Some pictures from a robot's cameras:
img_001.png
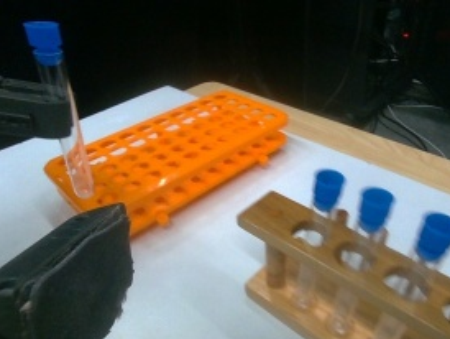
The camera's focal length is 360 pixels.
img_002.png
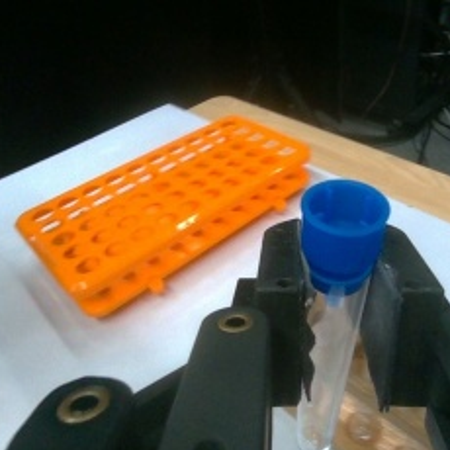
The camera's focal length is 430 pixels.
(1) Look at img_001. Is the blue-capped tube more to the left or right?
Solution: left
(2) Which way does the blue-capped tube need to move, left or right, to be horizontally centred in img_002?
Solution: left
